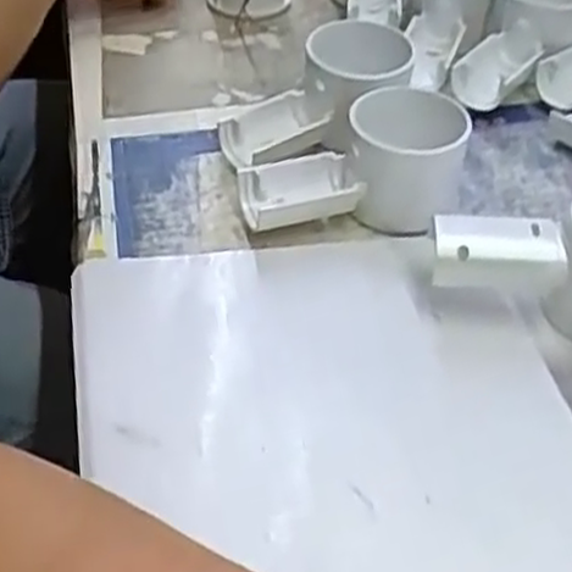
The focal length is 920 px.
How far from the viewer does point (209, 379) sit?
1.287 ft

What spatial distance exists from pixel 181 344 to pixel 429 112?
17.9 centimetres

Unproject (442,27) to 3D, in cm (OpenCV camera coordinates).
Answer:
(9.8, -16.3, 58.5)

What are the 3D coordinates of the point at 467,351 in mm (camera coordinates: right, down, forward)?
(81, 29, 418)

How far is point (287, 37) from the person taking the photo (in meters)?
0.614

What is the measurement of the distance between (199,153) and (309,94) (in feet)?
0.227

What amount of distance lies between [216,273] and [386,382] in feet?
0.326

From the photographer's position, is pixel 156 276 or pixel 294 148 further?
pixel 294 148

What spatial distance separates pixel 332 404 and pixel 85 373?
0.346ft

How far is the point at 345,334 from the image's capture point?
41.3 cm

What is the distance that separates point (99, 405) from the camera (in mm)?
377

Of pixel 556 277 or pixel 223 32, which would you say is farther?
pixel 223 32

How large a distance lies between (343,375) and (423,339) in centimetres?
4.3

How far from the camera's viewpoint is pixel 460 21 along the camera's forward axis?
58.2 centimetres

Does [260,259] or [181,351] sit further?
[260,259]

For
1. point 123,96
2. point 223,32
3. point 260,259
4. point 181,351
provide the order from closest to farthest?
point 181,351, point 260,259, point 123,96, point 223,32

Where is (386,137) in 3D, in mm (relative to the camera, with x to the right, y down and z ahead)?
(50, -75, 468)

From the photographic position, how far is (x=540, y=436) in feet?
1.250

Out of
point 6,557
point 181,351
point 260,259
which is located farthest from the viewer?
point 260,259

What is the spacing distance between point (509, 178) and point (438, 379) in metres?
0.163

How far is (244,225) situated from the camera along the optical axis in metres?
0.470

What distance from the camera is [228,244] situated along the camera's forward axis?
1.513ft

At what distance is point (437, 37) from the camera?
1.925 ft
